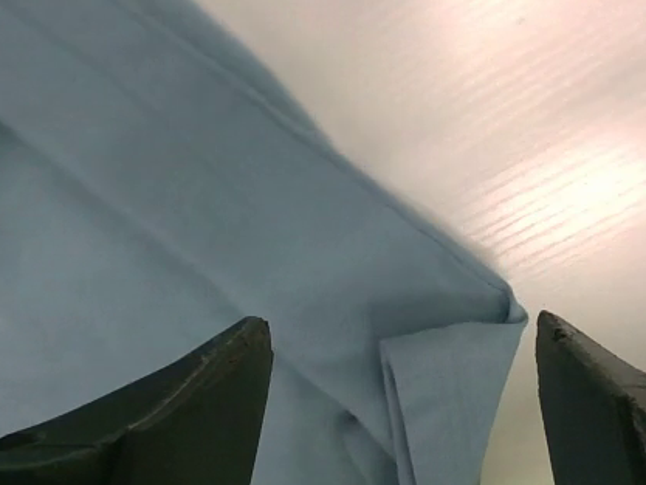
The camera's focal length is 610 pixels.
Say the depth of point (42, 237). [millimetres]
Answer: It's about 252 mm away.
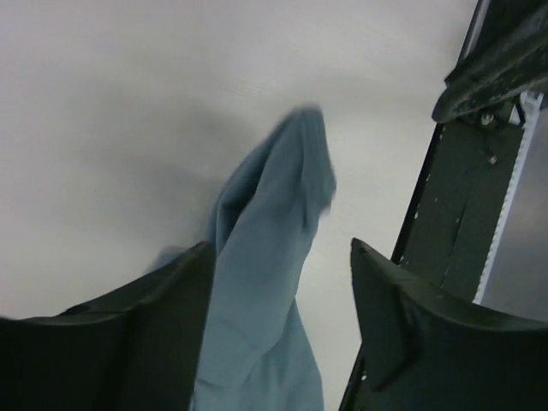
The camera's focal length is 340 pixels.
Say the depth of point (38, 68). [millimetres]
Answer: It's about 311 mm away.
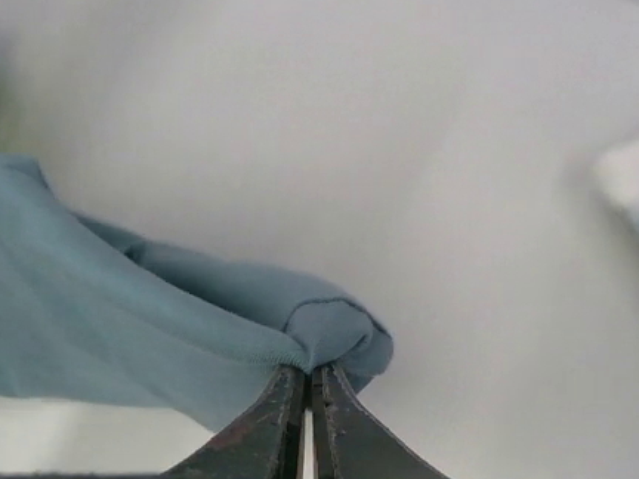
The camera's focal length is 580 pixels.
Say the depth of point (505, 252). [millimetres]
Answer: It's about 467 mm away.
